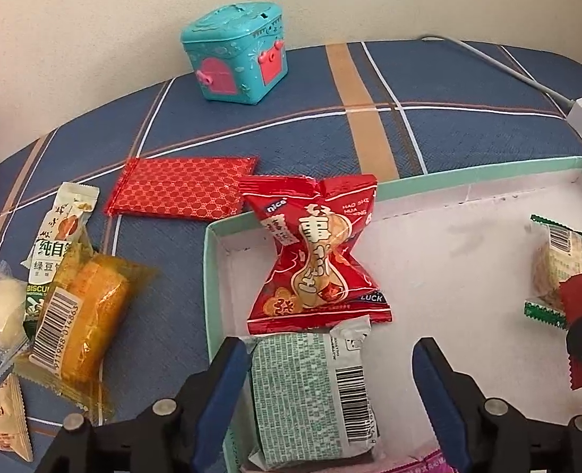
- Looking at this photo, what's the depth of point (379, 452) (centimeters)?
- 12.1 centimeters
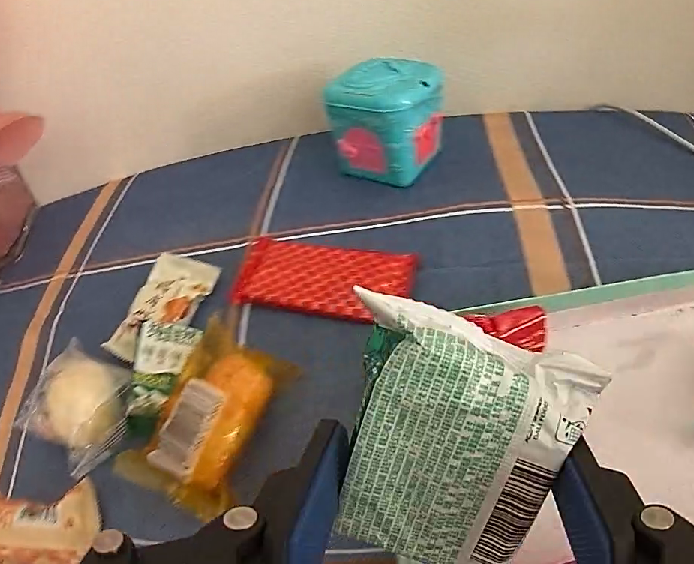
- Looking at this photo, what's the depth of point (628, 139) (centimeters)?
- 36.7 centimeters
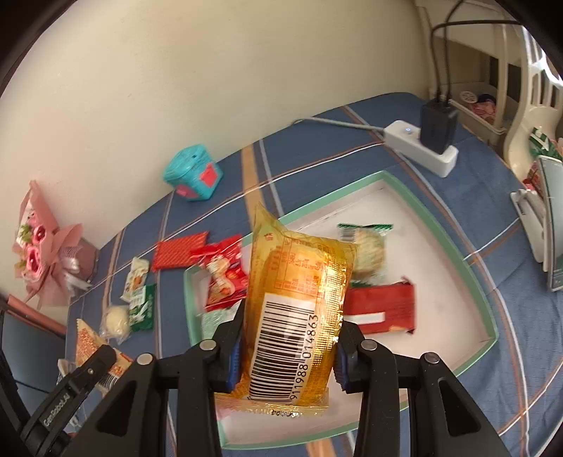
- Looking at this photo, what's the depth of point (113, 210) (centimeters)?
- 44.0 centimeters
